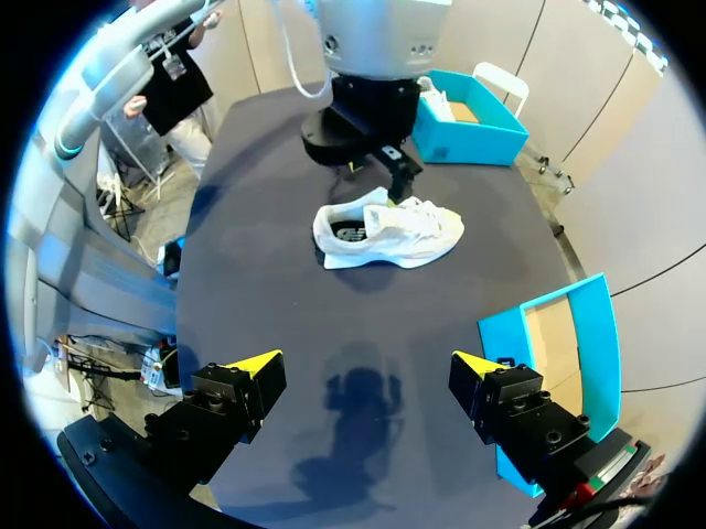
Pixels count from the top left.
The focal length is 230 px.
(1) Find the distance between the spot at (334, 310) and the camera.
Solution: 0.415 m
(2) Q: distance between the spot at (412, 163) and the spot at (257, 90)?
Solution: 2.206 m
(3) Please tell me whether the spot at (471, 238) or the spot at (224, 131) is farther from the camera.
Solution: The spot at (224, 131)
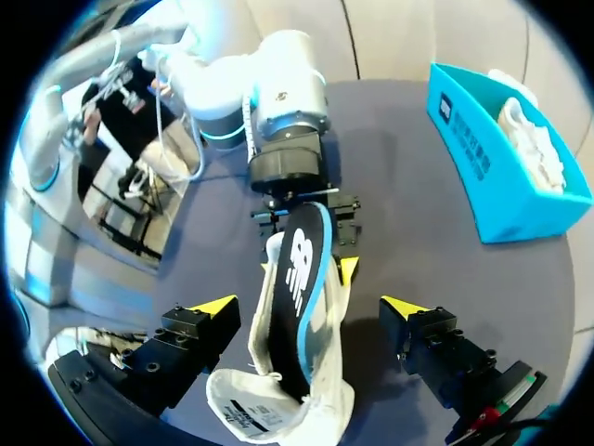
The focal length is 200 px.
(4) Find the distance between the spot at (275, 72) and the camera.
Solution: 0.190 m
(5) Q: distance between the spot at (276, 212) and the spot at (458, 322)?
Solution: 0.285 m
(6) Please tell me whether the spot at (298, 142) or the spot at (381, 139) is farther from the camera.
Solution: The spot at (381, 139)
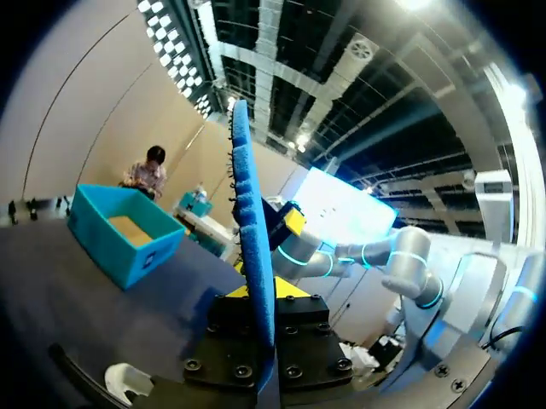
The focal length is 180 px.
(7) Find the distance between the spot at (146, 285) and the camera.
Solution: 0.397 m
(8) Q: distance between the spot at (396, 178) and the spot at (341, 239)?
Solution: 5.423 m
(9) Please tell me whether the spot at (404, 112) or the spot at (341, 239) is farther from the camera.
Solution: The spot at (404, 112)
